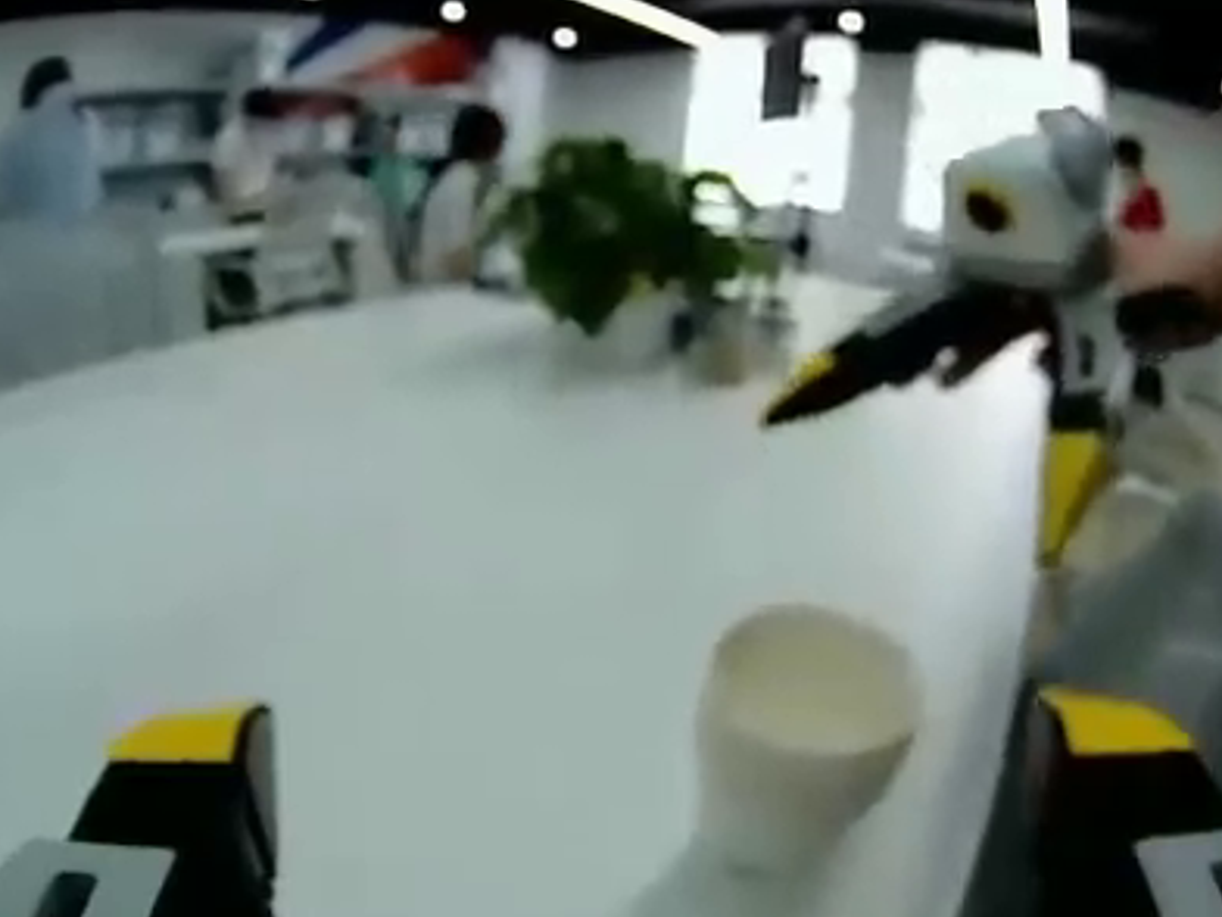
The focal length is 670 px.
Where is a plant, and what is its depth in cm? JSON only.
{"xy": [603, 229], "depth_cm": 74.0}
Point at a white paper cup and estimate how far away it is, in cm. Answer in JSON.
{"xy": [808, 690], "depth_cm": 19.7}
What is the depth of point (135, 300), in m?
0.862
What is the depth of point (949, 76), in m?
4.338
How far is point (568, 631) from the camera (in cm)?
37.8
